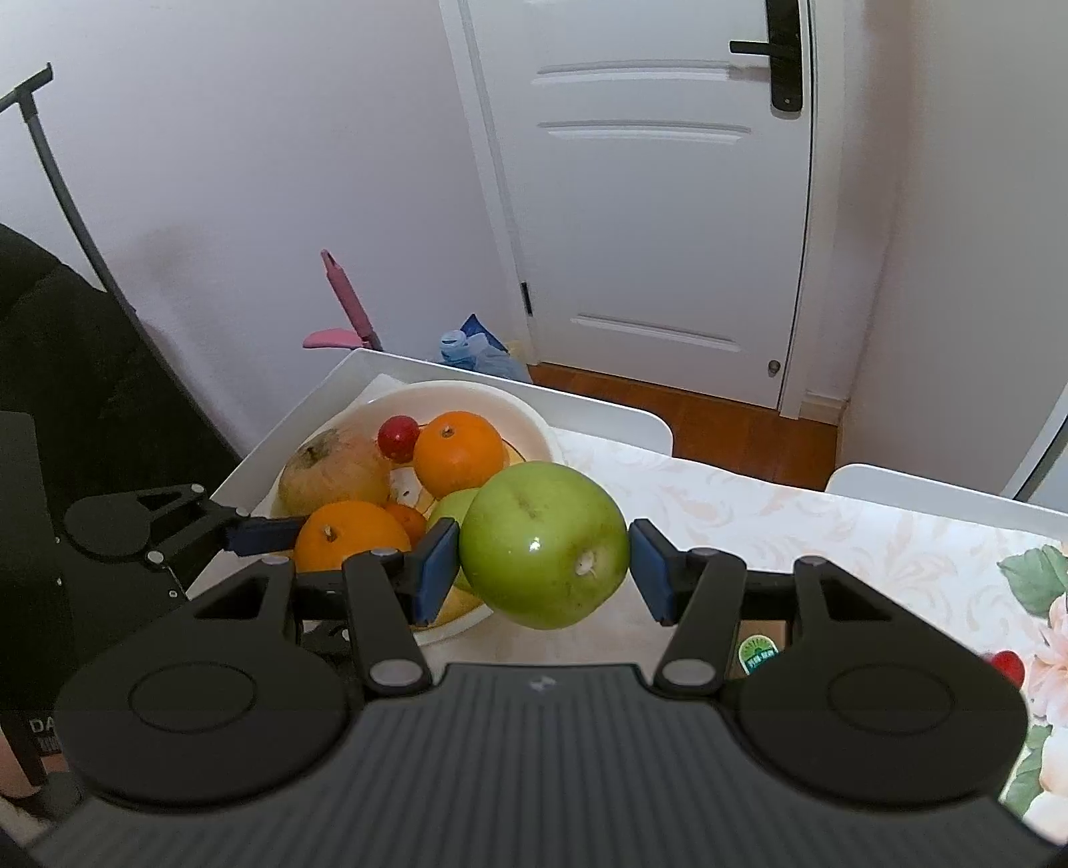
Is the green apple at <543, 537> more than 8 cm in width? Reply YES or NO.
NO
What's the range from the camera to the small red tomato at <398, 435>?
33.4 cm
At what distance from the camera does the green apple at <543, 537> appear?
11.9 cm
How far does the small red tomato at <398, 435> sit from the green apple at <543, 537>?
23.6 cm
